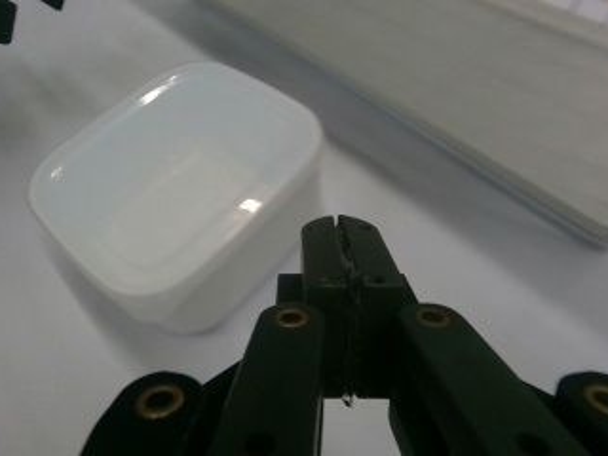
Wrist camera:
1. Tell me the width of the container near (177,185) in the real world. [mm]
about 123 mm
